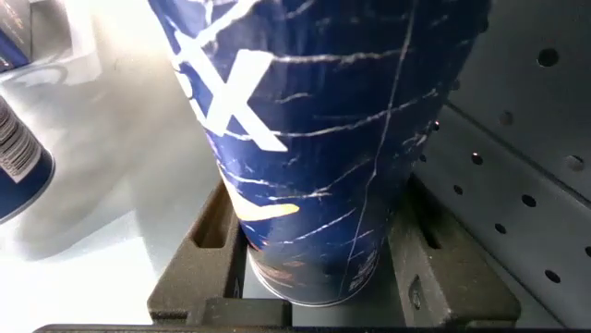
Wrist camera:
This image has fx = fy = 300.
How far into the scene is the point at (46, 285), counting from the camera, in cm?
16.1 centimetres

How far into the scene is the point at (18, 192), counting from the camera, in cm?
15.6 centimetres

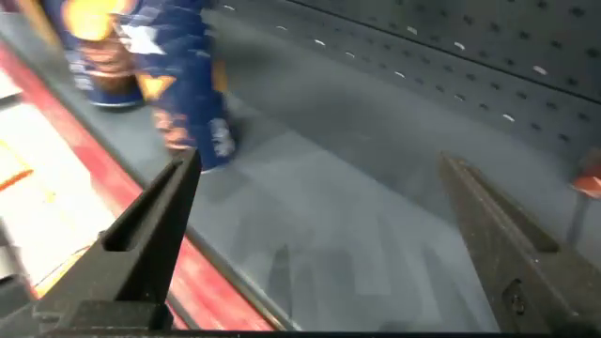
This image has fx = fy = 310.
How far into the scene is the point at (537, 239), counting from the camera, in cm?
8.0 centimetres

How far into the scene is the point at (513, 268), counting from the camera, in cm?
7.9 centimetres

